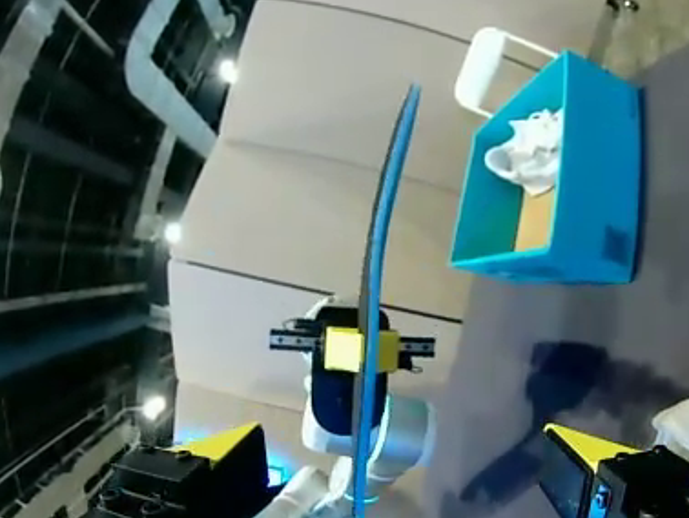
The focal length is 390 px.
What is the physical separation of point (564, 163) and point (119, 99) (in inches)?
209.57

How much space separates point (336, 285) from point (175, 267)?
2.521 ft

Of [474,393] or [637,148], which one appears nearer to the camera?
[637,148]

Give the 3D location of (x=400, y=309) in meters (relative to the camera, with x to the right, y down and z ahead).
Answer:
(0.252, 0.228, 1.730)

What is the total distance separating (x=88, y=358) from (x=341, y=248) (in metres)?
4.912

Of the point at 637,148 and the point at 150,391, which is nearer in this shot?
the point at 637,148

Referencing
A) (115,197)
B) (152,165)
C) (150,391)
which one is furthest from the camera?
(150,391)

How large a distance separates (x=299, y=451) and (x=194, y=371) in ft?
2.429

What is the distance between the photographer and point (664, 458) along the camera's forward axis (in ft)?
0.193

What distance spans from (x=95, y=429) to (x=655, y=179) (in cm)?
678.3

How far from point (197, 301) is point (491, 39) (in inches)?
72.29

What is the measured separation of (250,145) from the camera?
191.2cm

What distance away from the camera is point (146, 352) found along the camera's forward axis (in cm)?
590.9

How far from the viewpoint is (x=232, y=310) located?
1.770m

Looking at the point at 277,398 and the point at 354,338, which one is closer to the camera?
the point at 354,338

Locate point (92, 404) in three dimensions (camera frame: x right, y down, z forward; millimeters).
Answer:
(-4003, 2061, 4686)

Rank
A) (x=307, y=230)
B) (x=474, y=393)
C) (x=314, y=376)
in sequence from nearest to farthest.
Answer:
(x=314, y=376), (x=474, y=393), (x=307, y=230)

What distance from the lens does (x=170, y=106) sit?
5020mm

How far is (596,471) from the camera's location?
0.066 metres

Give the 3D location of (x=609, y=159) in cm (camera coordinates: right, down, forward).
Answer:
(33.0, -13.7, 39.4)

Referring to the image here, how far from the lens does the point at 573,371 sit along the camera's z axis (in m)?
0.466

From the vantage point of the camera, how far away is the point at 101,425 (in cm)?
488.9

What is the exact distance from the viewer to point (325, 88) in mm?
1816
